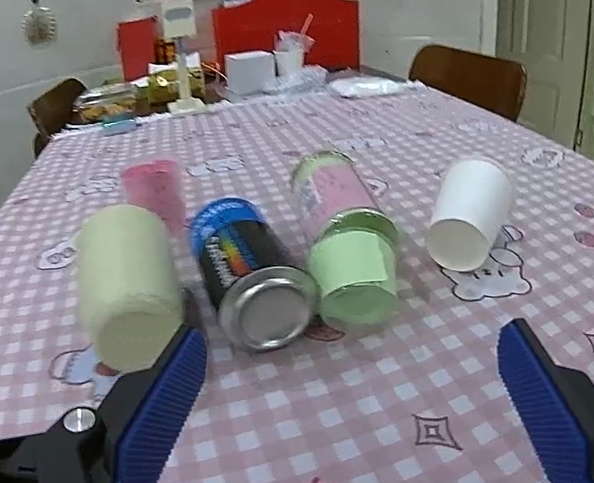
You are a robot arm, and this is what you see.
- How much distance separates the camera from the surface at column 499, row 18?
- 213.4 centimeters
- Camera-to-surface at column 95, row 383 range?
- 26.4 centimeters
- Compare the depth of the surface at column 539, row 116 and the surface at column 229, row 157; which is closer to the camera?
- the surface at column 229, row 157
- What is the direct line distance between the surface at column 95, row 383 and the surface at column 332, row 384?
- 15.6 centimeters
